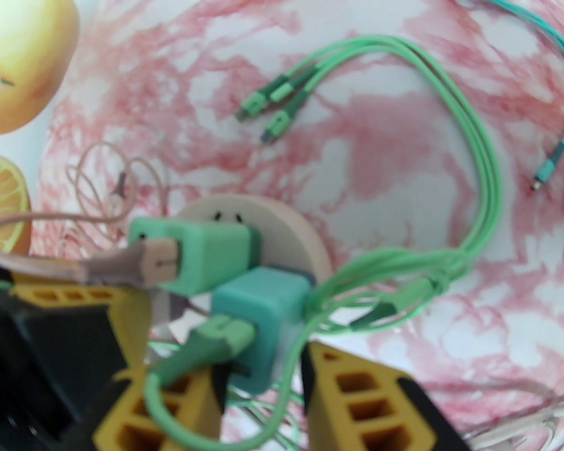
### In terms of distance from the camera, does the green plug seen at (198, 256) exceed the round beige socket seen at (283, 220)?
no

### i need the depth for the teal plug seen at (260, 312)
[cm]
8.9

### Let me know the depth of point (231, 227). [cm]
11.9

